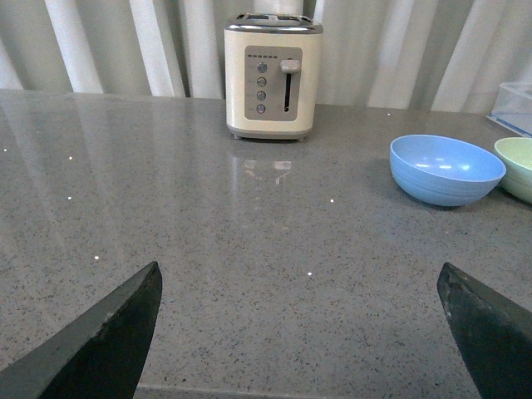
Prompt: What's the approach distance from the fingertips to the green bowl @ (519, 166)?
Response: Around 30.2 cm.

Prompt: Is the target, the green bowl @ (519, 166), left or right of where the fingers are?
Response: Right.

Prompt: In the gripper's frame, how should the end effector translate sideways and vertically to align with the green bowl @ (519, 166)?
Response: Right 31.0 cm and down 9.5 cm.

